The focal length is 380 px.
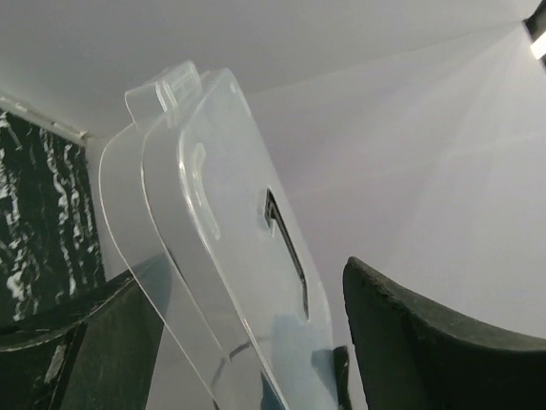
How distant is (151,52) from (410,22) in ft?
1.55

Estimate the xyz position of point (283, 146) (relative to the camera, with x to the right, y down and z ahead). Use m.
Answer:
(0.022, -0.124, 0.797)

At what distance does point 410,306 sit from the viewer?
0.09 metres

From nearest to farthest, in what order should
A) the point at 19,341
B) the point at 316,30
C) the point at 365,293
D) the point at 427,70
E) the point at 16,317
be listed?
the point at 19,341, the point at 365,293, the point at 16,317, the point at 316,30, the point at 427,70

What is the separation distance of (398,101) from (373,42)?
12.7 cm

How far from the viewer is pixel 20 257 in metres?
0.54

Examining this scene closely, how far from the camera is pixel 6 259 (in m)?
0.52

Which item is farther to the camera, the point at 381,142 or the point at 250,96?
the point at 250,96

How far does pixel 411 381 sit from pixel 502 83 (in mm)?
842

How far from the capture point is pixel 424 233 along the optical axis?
718mm

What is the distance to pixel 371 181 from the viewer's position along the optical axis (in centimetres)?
75.4

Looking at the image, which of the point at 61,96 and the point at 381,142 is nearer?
the point at 61,96

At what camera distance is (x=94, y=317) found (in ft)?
0.27

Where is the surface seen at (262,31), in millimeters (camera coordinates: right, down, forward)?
(-18, -296, 645)

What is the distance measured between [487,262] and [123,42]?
734 millimetres

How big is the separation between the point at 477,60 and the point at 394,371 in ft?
2.77

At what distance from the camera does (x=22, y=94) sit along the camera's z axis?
63.0cm

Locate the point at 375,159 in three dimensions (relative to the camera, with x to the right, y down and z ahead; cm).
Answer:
(20.6, -9.1, 76.1)

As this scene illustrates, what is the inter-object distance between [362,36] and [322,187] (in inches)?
11.62

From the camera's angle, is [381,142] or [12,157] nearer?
[12,157]

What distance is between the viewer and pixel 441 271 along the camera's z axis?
0.70 metres

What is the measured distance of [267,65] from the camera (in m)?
0.74

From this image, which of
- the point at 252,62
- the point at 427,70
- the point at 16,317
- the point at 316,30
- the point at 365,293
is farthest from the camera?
the point at 427,70
